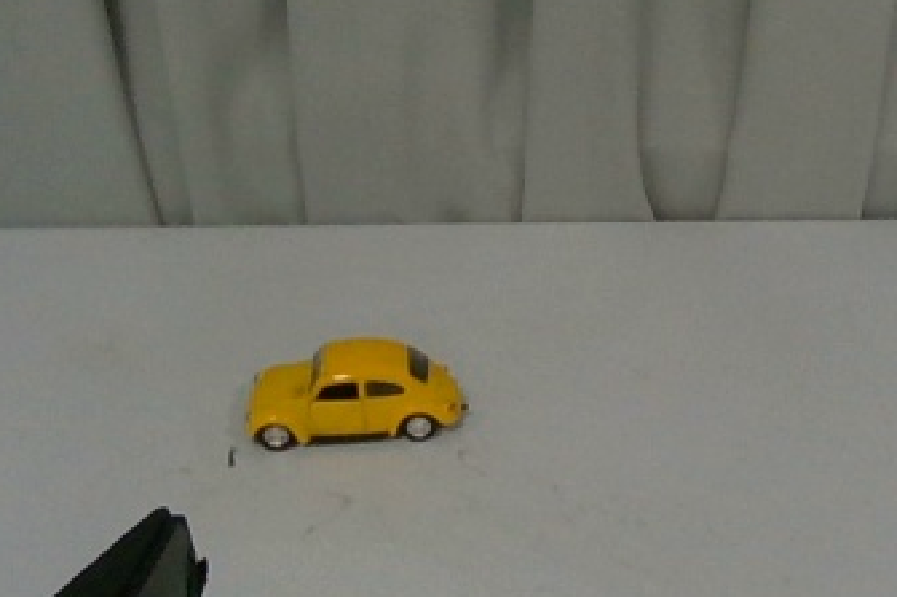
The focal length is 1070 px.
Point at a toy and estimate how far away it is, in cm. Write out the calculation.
Position in the image: (368, 386)
Endpoints: (250, 397), (456, 385)
Size in pixels = √((456 - 250)² + (397 - 385)²) = 206 px
True size ≈ 9.5 cm
Depth = focal length · true size / size in pixels = 1070 · 9.5 / 206 = 49.3 cm
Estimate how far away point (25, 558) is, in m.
0.45
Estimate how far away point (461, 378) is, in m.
0.55
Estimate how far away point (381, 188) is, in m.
0.66
